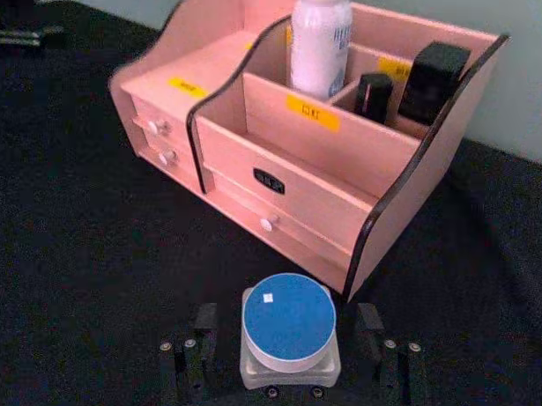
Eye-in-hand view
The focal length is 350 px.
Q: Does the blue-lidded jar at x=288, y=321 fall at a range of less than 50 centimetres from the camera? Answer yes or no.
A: Yes.
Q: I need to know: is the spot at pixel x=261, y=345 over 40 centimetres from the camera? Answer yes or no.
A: No.
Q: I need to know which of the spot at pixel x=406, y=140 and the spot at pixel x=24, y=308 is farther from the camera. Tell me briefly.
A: Probably the spot at pixel x=24, y=308.
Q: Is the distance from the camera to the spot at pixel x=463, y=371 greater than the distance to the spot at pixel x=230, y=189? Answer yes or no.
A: No.
